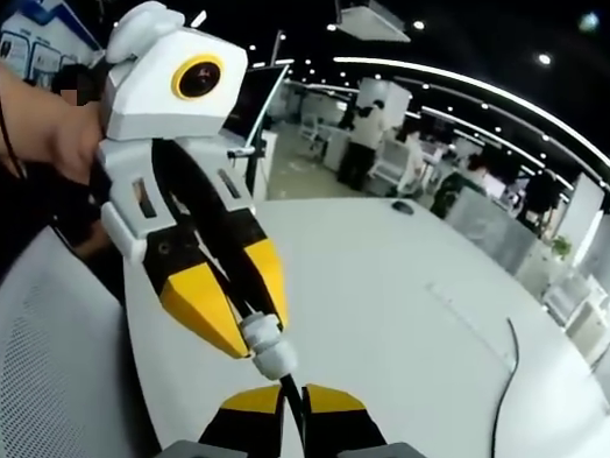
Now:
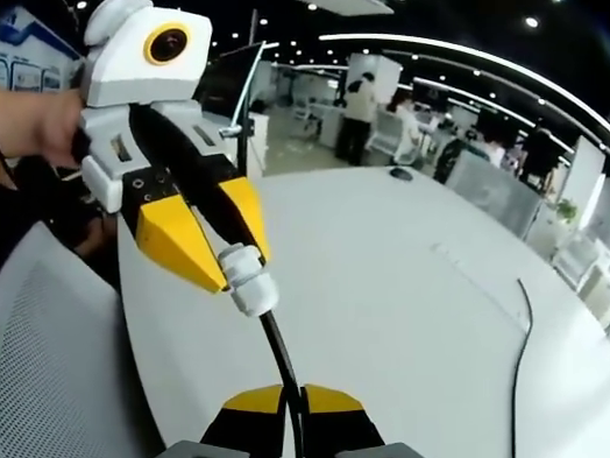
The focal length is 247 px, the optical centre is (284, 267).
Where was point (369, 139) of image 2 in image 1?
[373, 166]
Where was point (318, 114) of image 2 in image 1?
[324, 136]
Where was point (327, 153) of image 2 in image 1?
[330, 175]
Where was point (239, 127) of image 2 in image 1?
[252, 148]
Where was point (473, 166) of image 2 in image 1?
[473, 202]
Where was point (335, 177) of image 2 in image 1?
[340, 207]
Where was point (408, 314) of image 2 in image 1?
[399, 350]
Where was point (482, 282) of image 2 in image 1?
[472, 322]
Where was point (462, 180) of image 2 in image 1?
[461, 214]
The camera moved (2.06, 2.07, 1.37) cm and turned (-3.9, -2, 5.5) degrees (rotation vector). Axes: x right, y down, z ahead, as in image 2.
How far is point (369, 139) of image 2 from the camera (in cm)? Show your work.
Match in image 1: (373, 166)
Lens distortion: too large to triangulate
Depth ≈ 271.5 cm
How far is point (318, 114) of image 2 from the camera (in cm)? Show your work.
Match in image 1: (324, 136)
Lens distortion: too large to triangulate
Depth ≈ 391.8 cm
